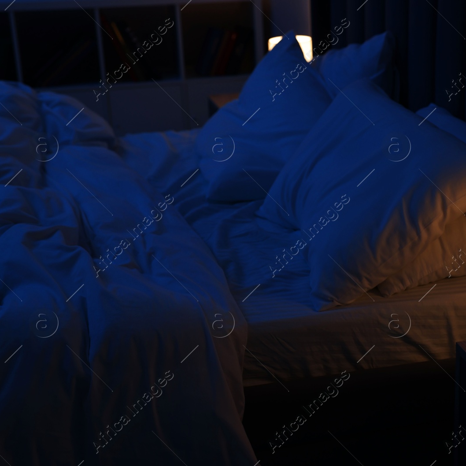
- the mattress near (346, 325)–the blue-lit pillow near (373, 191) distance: 0.35 m
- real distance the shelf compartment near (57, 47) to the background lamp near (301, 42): 1.30 m
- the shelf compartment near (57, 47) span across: 0.43 m
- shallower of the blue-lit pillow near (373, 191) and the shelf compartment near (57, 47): the blue-lit pillow
